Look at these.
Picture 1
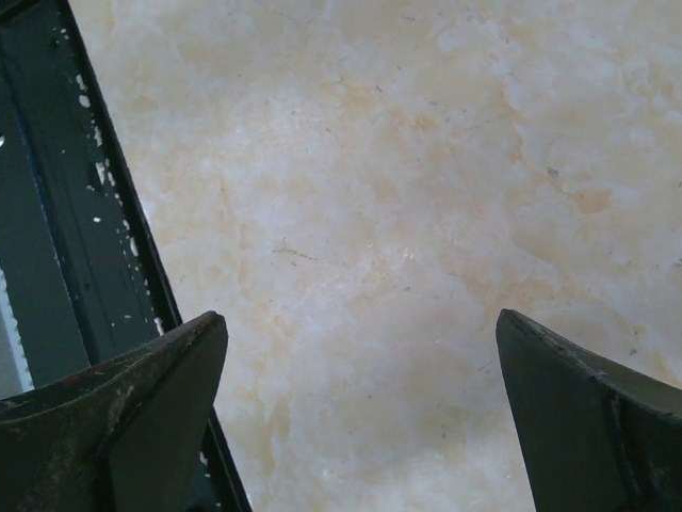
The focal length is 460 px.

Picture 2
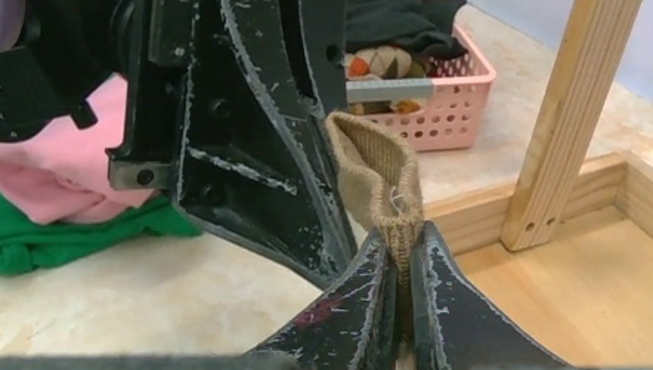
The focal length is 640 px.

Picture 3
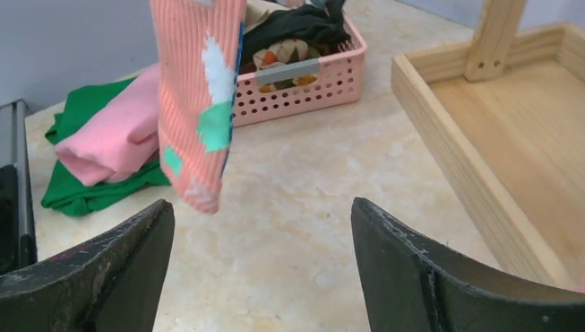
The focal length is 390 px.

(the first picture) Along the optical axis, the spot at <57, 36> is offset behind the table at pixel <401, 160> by 0.09m.
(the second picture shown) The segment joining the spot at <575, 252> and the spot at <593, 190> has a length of 0.06m.
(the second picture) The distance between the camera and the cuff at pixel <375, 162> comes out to 0.16m.
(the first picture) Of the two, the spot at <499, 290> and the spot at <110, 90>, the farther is the spot at <110, 90>.
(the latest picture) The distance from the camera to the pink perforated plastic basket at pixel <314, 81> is 0.50m.
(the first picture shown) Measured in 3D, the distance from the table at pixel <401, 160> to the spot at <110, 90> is 0.24m.
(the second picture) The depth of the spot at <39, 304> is 0.45m.
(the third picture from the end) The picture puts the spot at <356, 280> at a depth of 0.30m.
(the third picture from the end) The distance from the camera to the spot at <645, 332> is 0.25m.
